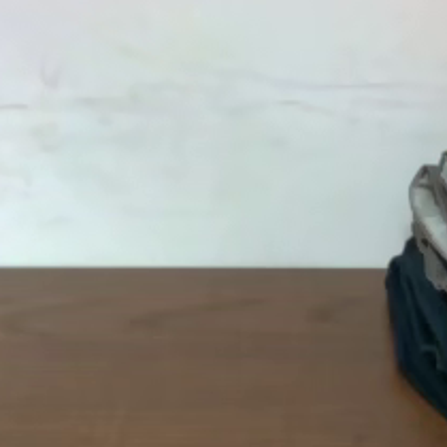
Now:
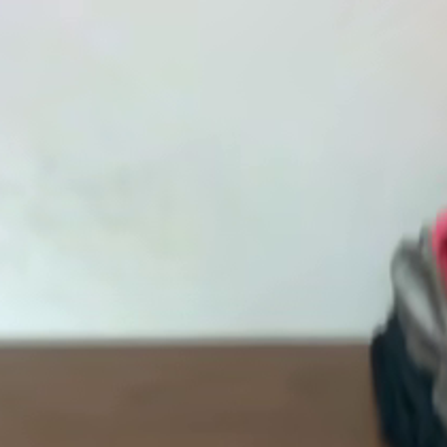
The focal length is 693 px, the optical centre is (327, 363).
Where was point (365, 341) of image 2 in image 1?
[381, 269]
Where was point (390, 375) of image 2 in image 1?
[407, 301]
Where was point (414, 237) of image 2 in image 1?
[435, 163]
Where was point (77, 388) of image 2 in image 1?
[87, 314]
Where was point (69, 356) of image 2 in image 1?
[78, 283]
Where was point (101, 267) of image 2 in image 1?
[109, 190]
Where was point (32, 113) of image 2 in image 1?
[36, 25]
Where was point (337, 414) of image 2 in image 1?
[351, 342]
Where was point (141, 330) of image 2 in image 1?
[151, 258]
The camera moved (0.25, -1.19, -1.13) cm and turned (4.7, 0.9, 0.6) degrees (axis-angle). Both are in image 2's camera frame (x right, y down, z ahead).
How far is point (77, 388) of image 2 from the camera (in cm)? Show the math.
Same point in image 1: (87, 314)
Lens distortion: small
Without the rotation = (87, 314) rotated by (-4.7, -0.9, -0.6) degrees = (75, 373)
Shift in y = 373 - 388 = -15 px
Pixels from centre = 373 - 363 = 10 px
Depth = (focal length * move down - pixels from centre * move ahead) / shift = (693 * (-1.19) - 10 * (-1.13)) / (-15) = (-824.67 - (-11.3)) / (-15) = -813.37 / (-15) = 54.2 cm
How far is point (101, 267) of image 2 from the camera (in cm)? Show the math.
Same point in image 1: (109, 190)
Lens distortion: small
Without the rotation = (109, 190) rotated by (-4.7, -0.9, -0.6) degrees = (99, 251)
Shift in y = 251 - 267 = -16 px
Pixels from centre = 251 - 363 = -112 px
Depth = (focal length * move down - pixels from centre * move ahead) / shift = (693 * (-1.19) - (-112) * (-1.13)) / (-16) = (-824.67 - 126.56) / (-16) = -951.23 / (-16) = 59.5 cm
